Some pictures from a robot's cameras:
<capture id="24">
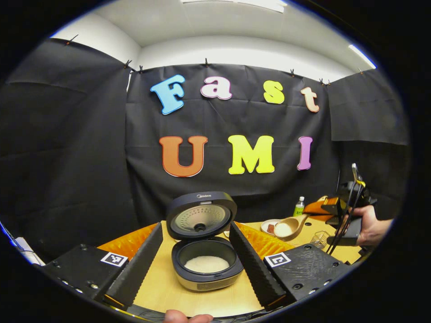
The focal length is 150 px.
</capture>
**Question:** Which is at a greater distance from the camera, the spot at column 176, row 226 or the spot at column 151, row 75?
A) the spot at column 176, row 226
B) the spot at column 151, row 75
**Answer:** B

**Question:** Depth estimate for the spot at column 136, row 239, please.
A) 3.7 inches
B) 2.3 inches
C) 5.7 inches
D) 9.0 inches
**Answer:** A

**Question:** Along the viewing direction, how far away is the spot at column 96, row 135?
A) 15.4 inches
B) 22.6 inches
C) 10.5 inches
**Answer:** B

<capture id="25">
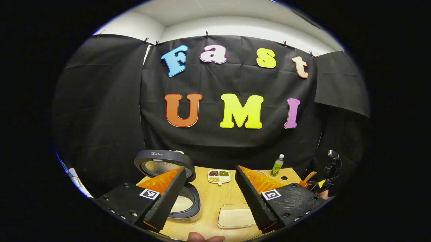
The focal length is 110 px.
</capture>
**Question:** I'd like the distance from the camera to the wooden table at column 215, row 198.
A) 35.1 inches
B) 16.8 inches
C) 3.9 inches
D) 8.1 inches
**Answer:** B

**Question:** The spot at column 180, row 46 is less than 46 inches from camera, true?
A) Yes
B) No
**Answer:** A

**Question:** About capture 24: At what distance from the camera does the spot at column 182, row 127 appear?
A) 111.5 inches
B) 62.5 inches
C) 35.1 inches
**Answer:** C

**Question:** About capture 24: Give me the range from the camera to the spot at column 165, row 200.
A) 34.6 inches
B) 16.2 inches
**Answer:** A

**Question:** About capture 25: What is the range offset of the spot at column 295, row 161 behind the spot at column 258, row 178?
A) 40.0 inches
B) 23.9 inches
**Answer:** B

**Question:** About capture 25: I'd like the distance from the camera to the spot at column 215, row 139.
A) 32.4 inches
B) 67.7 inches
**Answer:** A

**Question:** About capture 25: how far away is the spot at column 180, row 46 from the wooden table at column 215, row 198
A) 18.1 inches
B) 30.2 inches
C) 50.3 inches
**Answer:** C

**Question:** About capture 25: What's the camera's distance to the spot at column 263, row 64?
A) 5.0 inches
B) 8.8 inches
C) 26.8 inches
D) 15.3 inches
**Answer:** C

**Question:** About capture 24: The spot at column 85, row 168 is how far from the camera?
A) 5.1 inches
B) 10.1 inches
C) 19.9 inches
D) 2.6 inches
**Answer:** C

